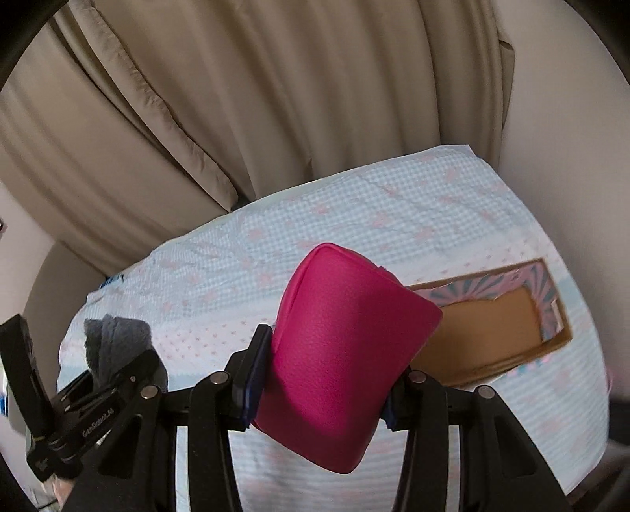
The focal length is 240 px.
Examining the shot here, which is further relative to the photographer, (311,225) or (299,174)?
(299,174)

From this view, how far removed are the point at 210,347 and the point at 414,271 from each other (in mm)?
541

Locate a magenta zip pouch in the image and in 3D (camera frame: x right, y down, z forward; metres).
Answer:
[342, 354], at (0.010, 0.031, 0.081)

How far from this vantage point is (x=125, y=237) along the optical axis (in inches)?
34.20

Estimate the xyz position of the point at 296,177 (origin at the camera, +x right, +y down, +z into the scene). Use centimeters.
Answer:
(-6.4, -33.5, 86.3)

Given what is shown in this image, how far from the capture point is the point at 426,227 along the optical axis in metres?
0.554

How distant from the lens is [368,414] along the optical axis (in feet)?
0.260

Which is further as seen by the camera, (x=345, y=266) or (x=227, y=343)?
(x=227, y=343)

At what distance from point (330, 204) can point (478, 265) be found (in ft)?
1.400

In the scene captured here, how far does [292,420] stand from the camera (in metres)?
0.084

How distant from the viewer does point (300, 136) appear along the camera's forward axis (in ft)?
2.497

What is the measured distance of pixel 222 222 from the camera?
2.684 feet

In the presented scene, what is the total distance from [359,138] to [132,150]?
0.778m

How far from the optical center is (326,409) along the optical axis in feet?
0.258

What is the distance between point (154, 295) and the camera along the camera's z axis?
2.468 feet

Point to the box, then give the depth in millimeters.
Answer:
[496, 327], 370 millimeters

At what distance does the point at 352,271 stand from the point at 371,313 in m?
0.016

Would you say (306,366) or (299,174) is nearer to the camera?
(306,366)

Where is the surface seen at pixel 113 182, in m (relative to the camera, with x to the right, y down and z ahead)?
(-0.746, -0.312, 0.630)
